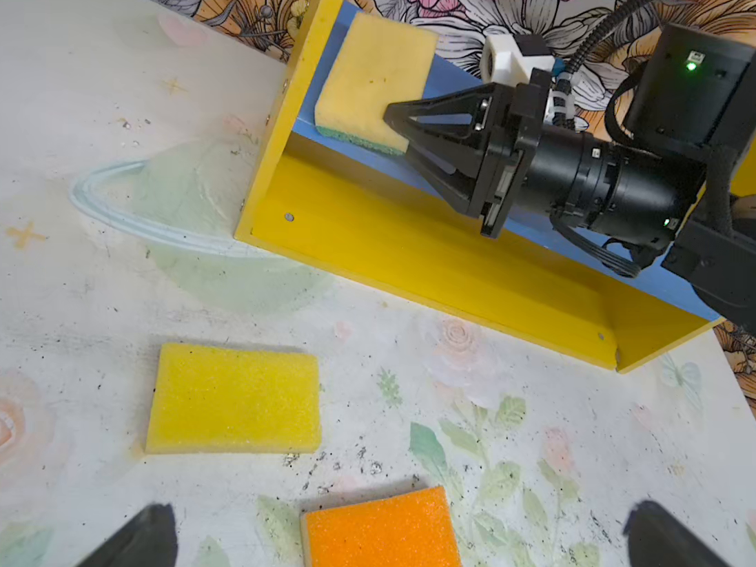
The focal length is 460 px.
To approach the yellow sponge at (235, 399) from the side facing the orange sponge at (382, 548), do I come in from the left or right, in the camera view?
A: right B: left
A
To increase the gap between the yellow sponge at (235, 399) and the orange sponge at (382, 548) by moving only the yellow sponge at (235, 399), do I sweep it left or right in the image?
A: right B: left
B
